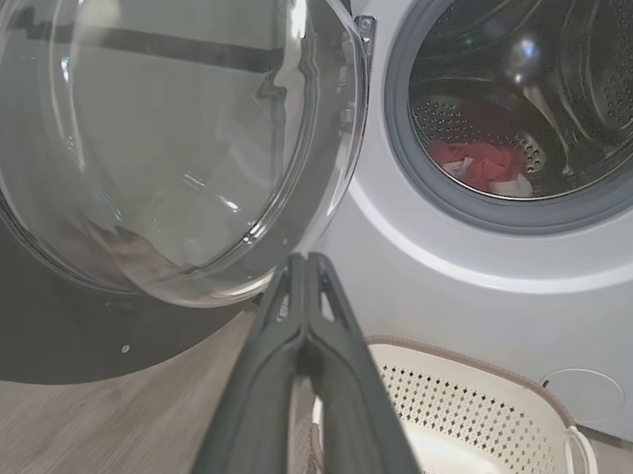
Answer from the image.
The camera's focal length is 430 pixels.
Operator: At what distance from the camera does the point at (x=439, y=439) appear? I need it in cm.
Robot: 64.6 cm.
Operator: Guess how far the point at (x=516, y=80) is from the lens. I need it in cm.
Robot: 73.1 cm.
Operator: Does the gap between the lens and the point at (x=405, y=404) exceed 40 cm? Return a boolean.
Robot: True
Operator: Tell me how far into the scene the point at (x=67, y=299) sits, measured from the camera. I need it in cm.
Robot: 31.5 cm.
